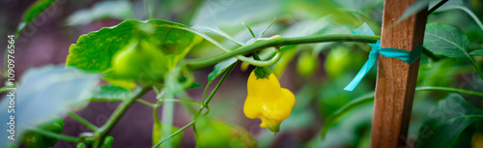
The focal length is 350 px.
(1) How about the bonnet-shaped chili @ (268, 100), does it exceed 0.64 inches across? Yes or no?
Solution: yes
